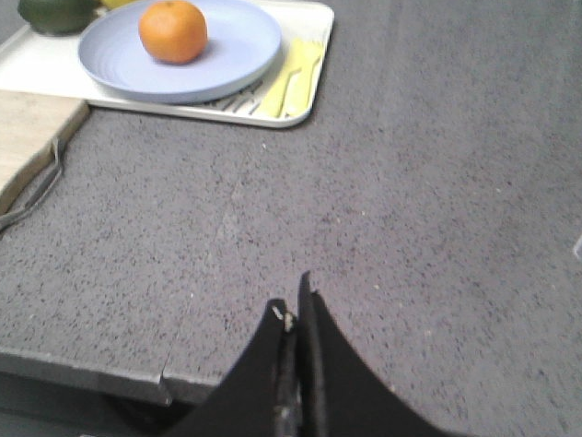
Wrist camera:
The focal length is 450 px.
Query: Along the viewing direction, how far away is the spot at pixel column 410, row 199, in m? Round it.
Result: 0.39
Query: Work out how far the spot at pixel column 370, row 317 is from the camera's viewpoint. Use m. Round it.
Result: 0.31
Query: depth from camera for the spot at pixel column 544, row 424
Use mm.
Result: 266
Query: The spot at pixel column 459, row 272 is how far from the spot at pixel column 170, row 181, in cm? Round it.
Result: 25
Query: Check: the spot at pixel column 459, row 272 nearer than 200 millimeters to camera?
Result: No.
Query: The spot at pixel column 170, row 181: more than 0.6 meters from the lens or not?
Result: No.
